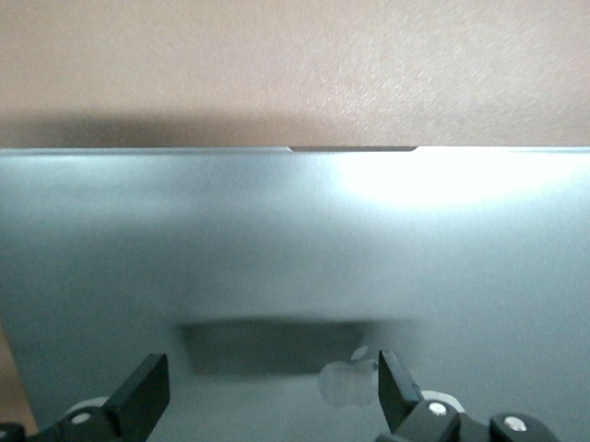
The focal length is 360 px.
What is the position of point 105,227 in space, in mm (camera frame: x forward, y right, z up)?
(156, -84, -1)

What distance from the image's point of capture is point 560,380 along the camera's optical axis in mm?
189

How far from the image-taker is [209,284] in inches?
6.50

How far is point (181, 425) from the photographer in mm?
188

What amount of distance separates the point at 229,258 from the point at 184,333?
45 mm

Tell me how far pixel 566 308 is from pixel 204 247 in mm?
180

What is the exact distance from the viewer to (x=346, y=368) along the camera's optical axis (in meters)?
0.18

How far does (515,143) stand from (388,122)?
0.06m

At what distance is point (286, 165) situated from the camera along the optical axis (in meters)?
0.15

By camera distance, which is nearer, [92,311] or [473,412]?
[92,311]

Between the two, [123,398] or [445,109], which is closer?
[123,398]

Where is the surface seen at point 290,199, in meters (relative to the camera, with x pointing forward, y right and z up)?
(0.156, -0.003, 0.011)

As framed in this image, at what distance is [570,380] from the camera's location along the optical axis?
0.620ft

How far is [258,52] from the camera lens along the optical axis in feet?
0.48

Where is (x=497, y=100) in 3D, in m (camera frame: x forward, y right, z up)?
(0.154, 0.087, 0.054)

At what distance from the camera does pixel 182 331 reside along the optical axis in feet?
0.56

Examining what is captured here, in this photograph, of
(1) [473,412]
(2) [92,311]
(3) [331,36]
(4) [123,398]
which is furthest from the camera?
(1) [473,412]

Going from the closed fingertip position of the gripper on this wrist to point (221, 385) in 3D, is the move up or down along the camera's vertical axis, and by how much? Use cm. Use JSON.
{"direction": "down", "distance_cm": 2.0}

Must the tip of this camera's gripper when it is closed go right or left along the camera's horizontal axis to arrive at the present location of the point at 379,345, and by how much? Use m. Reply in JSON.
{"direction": "right", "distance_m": 0.051}

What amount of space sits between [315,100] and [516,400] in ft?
0.62

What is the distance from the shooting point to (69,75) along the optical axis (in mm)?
145

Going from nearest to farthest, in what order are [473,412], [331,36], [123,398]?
[123,398], [331,36], [473,412]

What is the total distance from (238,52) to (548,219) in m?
0.16

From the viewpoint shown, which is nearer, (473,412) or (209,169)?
(209,169)

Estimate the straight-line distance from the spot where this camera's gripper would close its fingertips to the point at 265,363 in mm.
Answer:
17

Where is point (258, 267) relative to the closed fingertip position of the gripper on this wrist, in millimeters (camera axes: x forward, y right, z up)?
(0, -8, 43)

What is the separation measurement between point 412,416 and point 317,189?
0.09m
